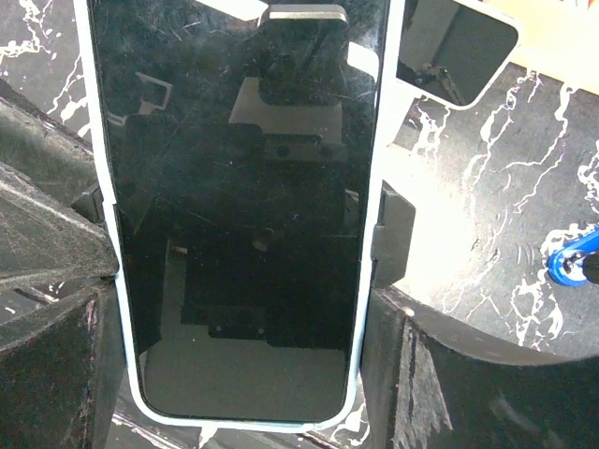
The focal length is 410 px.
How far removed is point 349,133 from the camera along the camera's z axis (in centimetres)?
10.5

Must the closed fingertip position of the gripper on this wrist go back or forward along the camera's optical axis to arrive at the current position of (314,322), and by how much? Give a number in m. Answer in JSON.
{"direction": "back", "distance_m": 0.025}

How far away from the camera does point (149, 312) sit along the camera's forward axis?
119 millimetres

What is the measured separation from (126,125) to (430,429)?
0.10m

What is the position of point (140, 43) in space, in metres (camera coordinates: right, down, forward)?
(-0.038, -0.043, 0.094)

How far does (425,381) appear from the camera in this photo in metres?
0.09

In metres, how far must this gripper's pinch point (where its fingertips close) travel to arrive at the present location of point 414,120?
0.32

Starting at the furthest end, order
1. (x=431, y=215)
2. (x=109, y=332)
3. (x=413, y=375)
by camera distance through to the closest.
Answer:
(x=431, y=215) > (x=109, y=332) > (x=413, y=375)

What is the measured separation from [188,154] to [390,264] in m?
0.07

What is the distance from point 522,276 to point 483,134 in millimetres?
142

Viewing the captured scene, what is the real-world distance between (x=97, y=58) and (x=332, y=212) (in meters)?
0.07

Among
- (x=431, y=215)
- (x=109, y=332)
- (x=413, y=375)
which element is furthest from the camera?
(x=431, y=215)

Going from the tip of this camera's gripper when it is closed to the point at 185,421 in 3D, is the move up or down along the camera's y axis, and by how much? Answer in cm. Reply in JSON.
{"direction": "down", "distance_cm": 4.7}

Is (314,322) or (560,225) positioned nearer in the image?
(314,322)

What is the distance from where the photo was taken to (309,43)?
98 millimetres

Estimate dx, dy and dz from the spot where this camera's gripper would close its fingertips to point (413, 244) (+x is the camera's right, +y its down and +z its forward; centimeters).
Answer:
(13.0, 0.1, 25.7)

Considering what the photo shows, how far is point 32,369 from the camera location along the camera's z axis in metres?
0.07

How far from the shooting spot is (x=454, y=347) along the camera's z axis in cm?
7.8

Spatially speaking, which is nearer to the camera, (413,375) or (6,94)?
(413,375)

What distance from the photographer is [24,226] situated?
97 millimetres

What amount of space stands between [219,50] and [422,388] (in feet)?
0.29

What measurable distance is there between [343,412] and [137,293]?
77 millimetres

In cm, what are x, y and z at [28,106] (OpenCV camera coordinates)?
(-8.5, -3.7, 12.0)

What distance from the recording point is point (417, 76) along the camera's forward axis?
34.4 cm

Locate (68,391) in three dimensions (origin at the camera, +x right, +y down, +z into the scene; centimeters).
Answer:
(-5.4, 3.9, 9.0)

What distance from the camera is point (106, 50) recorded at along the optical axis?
0.09m
